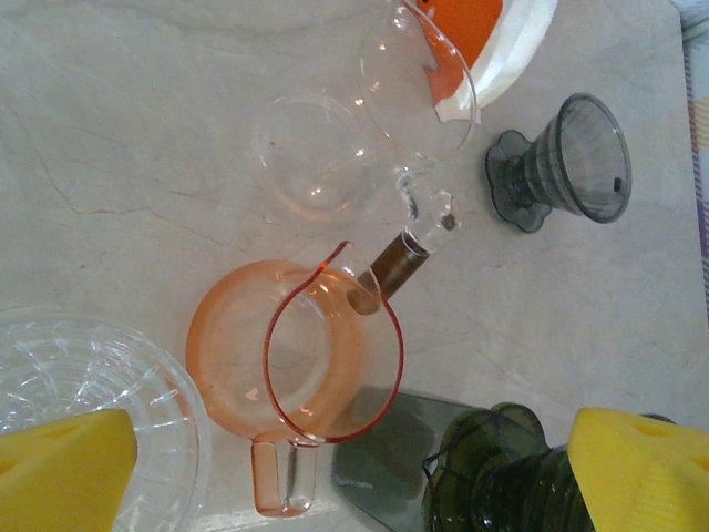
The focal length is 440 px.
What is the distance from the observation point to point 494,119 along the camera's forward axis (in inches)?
16.21

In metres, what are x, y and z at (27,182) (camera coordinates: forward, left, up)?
(0.213, 0.159, 0.042)

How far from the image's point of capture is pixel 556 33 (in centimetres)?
49.1

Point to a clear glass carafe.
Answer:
(345, 145)

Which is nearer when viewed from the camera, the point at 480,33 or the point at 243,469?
the point at 243,469

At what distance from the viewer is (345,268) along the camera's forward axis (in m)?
0.21

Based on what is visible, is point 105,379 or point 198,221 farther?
point 198,221

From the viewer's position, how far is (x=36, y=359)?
20.6 cm

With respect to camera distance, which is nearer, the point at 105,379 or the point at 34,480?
the point at 34,480

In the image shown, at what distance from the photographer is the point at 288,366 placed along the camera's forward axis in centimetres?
27.4

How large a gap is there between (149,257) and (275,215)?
0.266 ft

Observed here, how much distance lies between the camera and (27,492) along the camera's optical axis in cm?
6.4

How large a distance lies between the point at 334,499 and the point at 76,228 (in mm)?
221

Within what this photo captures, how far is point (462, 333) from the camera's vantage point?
14.05 inches

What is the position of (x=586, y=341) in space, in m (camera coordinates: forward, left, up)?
(0.450, -0.249, -0.077)

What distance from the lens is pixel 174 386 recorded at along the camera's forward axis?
237 millimetres

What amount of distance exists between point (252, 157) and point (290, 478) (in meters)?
0.19

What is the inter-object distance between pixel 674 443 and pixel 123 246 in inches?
9.48
